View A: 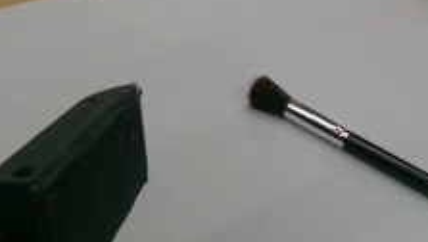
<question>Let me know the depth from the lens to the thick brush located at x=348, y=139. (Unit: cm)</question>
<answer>25.7 cm</answer>
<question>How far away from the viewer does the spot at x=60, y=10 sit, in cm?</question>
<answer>39.1 cm</answer>
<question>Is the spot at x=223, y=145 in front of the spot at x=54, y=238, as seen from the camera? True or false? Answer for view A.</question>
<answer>false</answer>
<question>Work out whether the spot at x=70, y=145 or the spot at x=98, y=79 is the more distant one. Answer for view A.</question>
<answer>the spot at x=98, y=79</answer>
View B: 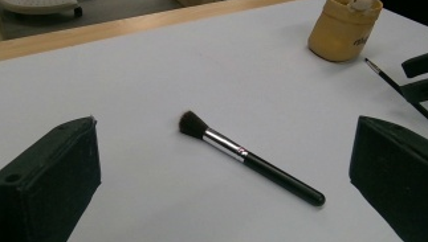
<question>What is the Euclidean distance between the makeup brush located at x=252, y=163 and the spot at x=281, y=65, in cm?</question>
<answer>19.2 cm</answer>
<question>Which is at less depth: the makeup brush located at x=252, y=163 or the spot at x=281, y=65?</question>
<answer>the makeup brush located at x=252, y=163</answer>
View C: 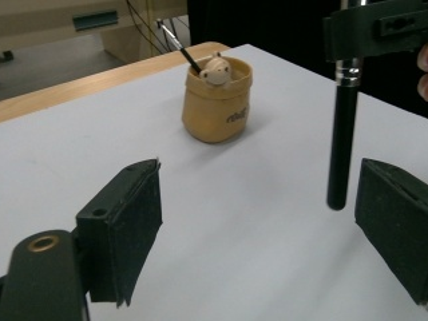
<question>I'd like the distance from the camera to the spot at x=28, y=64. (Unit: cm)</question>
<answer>180.7 cm</answer>
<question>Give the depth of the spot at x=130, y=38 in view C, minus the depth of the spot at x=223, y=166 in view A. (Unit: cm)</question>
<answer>143.9 cm</answer>
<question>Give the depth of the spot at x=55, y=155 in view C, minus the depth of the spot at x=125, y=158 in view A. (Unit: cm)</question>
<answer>23.7 cm</answer>
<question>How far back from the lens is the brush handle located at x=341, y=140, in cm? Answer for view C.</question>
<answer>15.9 cm</answer>
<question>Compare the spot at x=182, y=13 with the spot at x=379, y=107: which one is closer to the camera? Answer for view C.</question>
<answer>the spot at x=379, y=107</answer>
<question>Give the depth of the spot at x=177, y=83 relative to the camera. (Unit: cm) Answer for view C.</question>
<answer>46.1 cm</answer>
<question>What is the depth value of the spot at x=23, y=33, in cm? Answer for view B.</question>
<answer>152.8 cm</answer>
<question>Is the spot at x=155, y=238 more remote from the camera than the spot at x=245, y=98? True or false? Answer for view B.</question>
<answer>false</answer>
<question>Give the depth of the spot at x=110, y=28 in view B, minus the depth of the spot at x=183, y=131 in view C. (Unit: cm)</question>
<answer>10.3 cm</answer>
